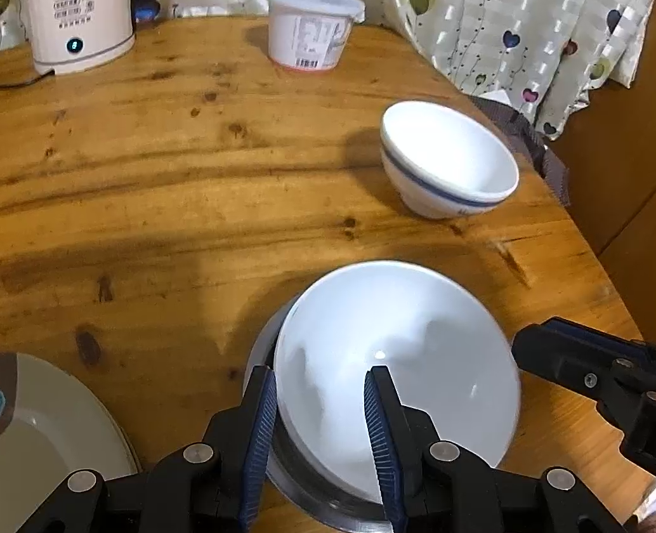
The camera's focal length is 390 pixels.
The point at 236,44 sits 45 cm from the camera.
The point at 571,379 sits 12 cm from the camera.
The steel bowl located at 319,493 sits 14 cm from the camera.
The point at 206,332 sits 21 cm from the camera.
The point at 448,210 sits 26 cm from the camera.
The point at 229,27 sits 49 cm from the camera.
